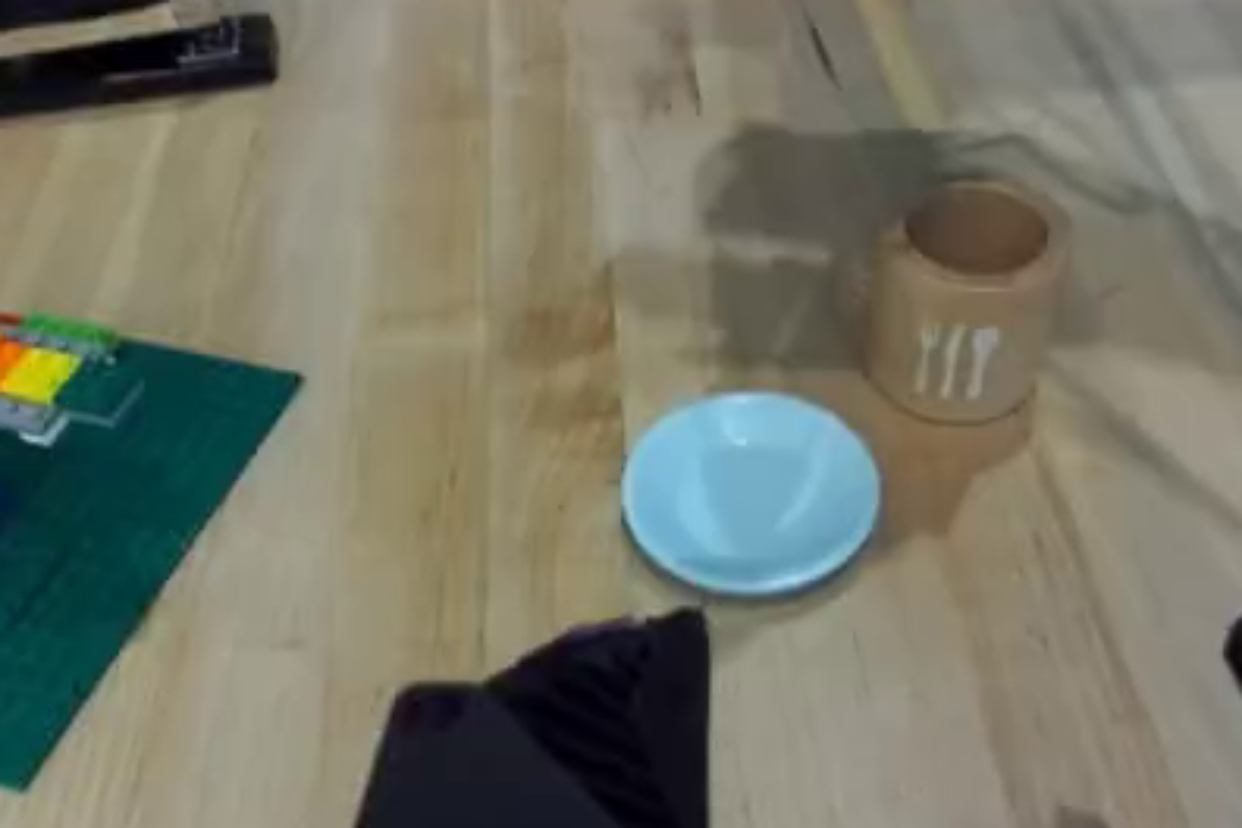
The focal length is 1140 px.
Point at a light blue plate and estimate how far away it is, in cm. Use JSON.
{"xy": [754, 490], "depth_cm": 36.0}
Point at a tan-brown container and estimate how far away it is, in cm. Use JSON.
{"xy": [964, 299], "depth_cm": 33.9}
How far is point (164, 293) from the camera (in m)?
0.43
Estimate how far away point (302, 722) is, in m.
0.32
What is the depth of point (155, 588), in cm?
34.6
